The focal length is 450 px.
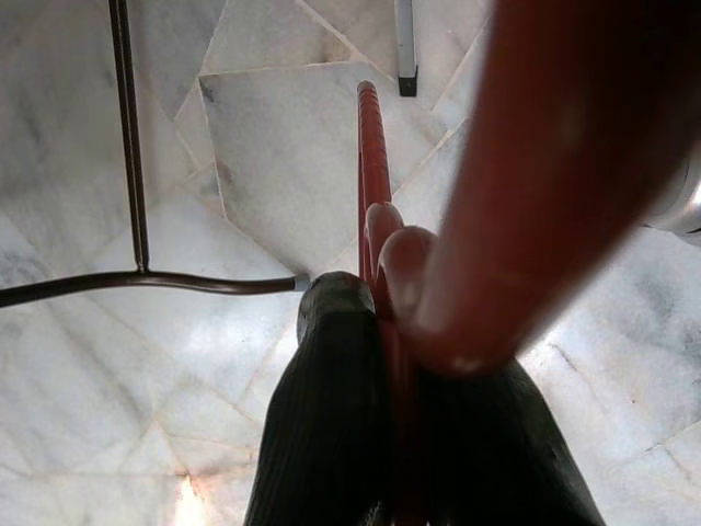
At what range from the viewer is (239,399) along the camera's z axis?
2.565ft

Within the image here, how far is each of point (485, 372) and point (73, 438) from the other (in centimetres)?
108.8

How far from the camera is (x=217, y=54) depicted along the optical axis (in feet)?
1.919

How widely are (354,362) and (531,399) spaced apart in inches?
1.09

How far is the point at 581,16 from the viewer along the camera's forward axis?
0.260 feet

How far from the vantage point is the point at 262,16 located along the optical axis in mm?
559

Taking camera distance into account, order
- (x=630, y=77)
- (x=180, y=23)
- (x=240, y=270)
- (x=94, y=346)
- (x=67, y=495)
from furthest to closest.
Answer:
(x=67, y=495), (x=94, y=346), (x=240, y=270), (x=180, y=23), (x=630, y=77)

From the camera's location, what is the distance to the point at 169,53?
596mm

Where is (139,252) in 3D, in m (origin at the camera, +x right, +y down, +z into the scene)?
(-0.281, -0.011, 0.573)

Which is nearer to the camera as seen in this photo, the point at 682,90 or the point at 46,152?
the point at 682,90

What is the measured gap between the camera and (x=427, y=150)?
57.4 centimetres

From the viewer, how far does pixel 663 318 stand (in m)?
0.592

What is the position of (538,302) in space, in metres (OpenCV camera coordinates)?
(0.036, 0.008, 0.089)

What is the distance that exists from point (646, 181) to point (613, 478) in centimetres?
75.9

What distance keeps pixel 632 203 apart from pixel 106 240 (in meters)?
0.783

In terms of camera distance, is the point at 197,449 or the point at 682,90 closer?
the point at 682,90

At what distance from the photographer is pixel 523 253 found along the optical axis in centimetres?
8.8
